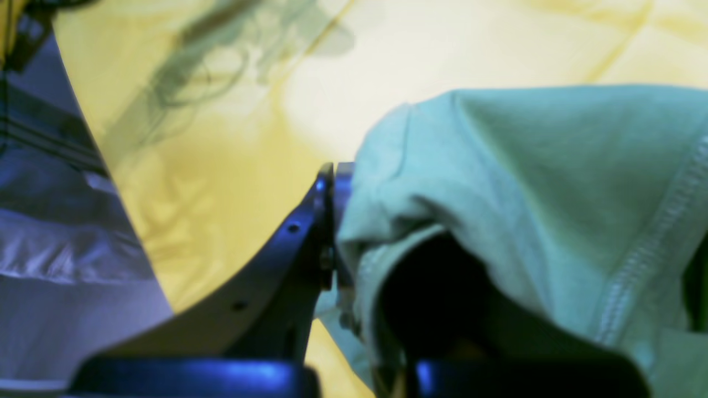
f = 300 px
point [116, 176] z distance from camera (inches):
14
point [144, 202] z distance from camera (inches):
12
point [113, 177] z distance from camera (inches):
14
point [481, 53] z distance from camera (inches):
9
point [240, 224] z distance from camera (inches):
10
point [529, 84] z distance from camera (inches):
9
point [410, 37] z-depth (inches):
11
